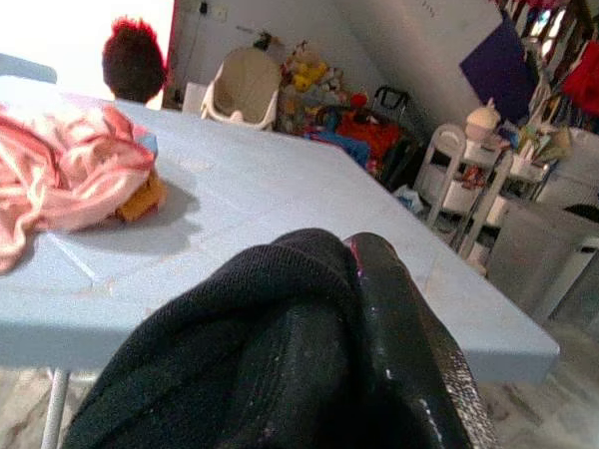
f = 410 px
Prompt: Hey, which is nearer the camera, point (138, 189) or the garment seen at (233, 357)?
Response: the garment seen at (233, 357)

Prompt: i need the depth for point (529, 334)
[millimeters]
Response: roughly 404 mm

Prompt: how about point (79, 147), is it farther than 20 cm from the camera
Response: yes

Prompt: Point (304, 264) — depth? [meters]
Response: roughly 0.067 m

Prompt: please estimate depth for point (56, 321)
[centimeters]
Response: roughly 24.6 cm

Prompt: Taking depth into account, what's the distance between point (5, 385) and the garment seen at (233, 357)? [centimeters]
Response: roughly 125.7 cm

